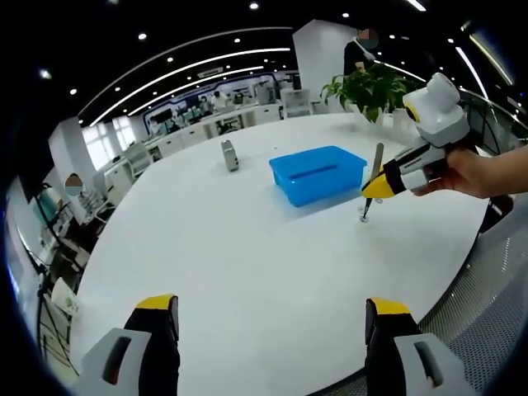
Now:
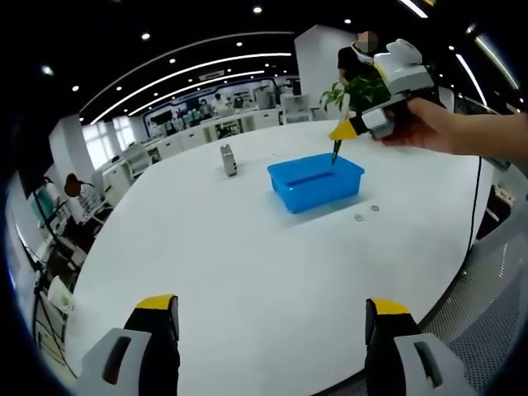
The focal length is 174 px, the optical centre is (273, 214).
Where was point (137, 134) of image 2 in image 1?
[137, 134]
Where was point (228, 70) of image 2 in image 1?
[227, 67]
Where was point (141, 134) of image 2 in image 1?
[141, 133]
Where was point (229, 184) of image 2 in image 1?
[231, 179]
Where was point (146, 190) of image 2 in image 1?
[148, 188]
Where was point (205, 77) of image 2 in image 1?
[203, 74]
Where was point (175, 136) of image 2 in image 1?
[175, 134]
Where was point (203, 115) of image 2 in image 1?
[203, 112]
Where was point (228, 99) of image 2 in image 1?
[227, 95]
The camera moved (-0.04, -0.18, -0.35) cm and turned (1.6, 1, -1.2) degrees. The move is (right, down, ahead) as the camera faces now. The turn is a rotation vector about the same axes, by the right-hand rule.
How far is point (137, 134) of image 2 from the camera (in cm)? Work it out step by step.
Match in image 1: (137, 134)
Lens distortion: too large to triangulate
Depth ≈ 412.4 cm
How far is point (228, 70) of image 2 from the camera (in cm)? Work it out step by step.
Match in image 1: (227, 67)
Lens distortion: too large to triangulate
Depth ≈ 396.9 cm
